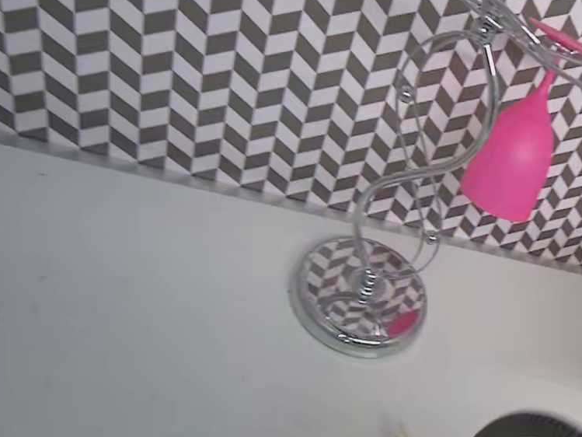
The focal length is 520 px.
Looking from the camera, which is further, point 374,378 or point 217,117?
point 217,117

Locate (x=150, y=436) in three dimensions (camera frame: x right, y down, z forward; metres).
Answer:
(-0.102, 0.164, 0.476)

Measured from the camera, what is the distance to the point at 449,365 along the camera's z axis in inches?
22.42

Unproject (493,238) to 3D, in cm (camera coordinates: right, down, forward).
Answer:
(27.9, 2.6, 69.5)

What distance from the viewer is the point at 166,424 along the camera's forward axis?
0.48 metres

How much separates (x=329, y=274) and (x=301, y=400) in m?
0.14

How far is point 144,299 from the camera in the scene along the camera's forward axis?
1.858 ft

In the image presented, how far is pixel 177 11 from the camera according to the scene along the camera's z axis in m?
0.56

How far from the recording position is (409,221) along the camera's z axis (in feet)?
2.28

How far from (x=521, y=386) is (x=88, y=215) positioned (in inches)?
19.03

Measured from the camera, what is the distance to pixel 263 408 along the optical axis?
0.51 meters

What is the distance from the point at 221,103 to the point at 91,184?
5.90 inches

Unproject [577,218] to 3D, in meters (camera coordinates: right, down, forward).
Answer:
(0.392, -0.002, 0.655)

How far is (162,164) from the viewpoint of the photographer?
26.58 inches

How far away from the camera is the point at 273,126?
2.050ft

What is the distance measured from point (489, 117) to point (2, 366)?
0.43m

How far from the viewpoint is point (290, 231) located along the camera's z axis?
0.66 m

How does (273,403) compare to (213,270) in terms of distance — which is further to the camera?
(213,270)

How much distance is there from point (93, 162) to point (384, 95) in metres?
0.32

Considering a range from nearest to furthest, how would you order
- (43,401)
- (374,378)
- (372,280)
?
(43,401) → (374,378) → (372,280)

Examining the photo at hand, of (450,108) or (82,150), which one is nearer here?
(450,108)

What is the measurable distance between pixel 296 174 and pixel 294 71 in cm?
12.5

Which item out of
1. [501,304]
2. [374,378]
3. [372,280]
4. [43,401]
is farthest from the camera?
[501,304]
